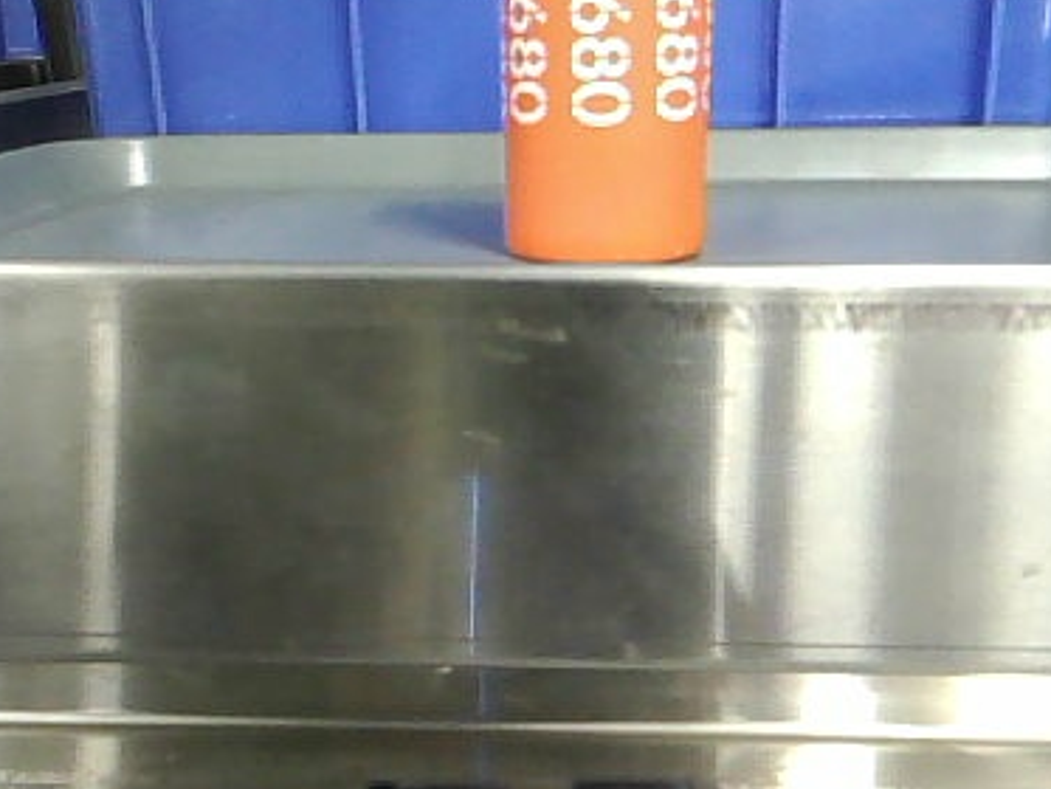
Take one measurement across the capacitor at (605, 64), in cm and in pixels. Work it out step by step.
Actual span ~ 4.4 cm
Endpoints: (505, 64), (708, 64)
Span in pixels = 708 - 505 = 203 px
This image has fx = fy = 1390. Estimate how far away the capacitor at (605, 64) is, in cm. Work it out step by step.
Depth = focal length * actual span / span in pixels = 1390 * 4.4 / 203 = 30.1 cm
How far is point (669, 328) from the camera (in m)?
0.21
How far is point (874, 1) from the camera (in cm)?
45.1
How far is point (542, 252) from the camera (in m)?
0.31
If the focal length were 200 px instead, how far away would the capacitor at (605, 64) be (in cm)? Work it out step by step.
Depth = focal length * actual span / span in pixels = 200 * 4.4 / 203 = 4.3 cm
